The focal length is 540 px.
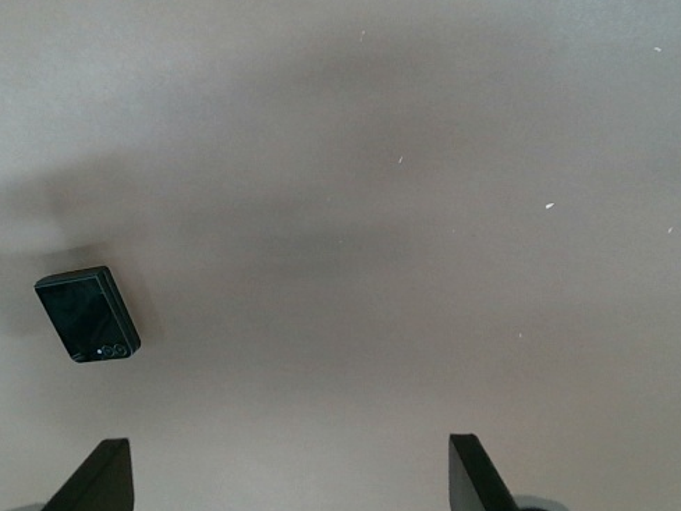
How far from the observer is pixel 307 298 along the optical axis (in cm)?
41.7

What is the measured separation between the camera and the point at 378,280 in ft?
1.299

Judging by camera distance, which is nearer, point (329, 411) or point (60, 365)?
point (329, 411)

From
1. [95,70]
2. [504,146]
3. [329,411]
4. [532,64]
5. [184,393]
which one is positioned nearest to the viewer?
[532,64]

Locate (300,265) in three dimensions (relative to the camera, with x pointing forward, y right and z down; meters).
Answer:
(0.407, -0.031, 0.007)

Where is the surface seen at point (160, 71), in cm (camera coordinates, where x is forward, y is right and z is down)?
(36.9, -12.5, -12.8)

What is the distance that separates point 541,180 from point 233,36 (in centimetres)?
21.8

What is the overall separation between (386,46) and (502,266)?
16.3 cm

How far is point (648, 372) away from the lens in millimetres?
375

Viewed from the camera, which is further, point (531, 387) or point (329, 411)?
point (329, 411)

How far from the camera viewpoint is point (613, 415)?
396 mm

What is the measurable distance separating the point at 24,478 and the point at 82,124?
446mm

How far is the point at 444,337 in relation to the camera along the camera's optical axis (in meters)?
0.402

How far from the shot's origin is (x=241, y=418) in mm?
488

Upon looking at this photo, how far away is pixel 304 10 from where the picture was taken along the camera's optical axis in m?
0.331

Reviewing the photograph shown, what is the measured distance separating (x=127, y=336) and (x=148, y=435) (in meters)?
0.127

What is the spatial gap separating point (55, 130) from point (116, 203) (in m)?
0.072

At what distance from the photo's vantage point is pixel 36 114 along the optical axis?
40.6cm

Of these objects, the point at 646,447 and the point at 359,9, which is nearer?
the point at 359,9

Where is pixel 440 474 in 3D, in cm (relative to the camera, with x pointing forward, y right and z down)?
(45.8, 8.5, 18.5)

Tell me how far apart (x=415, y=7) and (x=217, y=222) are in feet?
0.672

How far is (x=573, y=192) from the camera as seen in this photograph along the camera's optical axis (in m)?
0.338

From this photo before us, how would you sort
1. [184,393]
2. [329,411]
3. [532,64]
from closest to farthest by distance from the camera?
[532,64] → [329,411] → [184,393]
